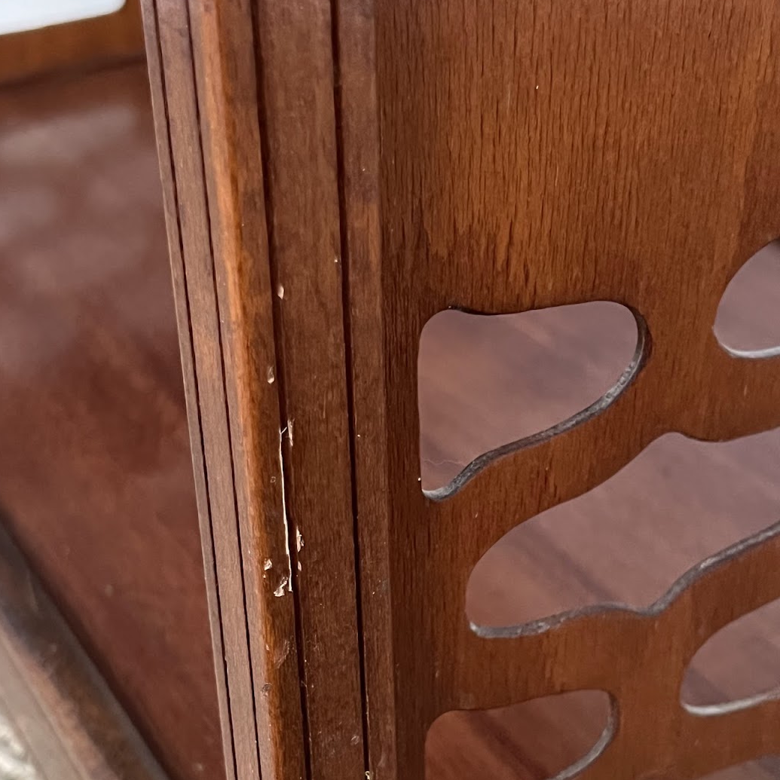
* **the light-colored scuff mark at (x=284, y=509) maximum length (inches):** 1.2
